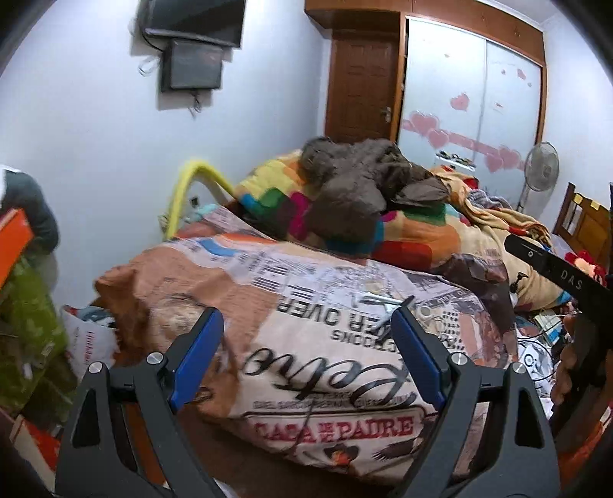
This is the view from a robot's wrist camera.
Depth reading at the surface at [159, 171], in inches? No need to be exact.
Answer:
41
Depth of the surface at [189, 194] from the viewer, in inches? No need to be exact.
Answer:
51
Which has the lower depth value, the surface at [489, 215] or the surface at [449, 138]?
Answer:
surface at [489, 215]
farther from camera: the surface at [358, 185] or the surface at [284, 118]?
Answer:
surface at [284, 118]
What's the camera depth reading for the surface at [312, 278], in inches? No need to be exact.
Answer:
20
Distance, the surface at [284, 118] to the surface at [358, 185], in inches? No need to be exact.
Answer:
73
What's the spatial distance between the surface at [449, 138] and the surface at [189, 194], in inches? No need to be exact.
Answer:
86
